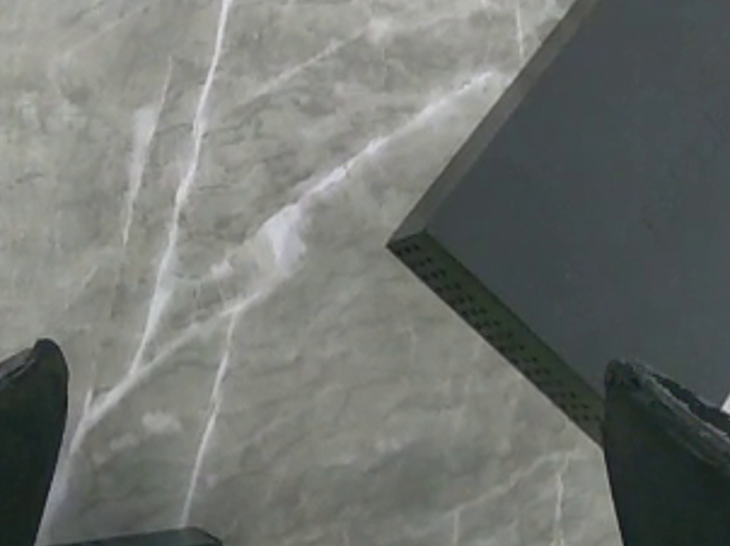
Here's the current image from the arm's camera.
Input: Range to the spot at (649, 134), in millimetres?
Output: The depth is 263 mm.
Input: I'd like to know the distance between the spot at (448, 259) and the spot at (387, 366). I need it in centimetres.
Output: I get 3.4 cm.
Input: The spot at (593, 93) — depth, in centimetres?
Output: Roughly 25.7 cm.
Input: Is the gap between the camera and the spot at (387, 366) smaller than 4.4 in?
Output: No
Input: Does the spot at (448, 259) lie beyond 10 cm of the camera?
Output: Yes
